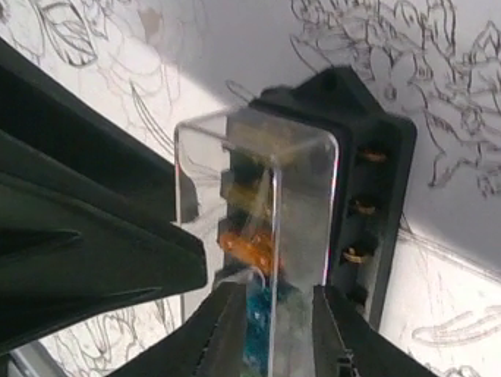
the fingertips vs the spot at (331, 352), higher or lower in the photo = higher
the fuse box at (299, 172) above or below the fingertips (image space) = above
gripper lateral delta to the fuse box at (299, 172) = 0.9cm to the right
